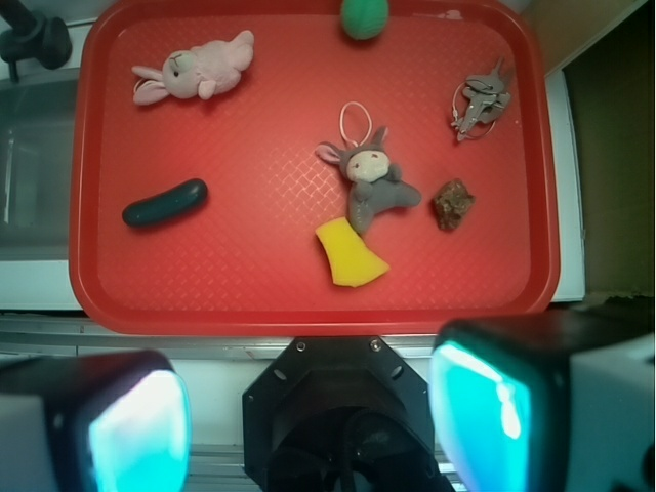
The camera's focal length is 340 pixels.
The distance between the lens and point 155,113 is 28 cm.
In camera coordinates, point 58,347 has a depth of 27 cm.
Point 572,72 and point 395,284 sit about 26 cm from each other.
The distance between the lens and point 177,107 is 28 cm.
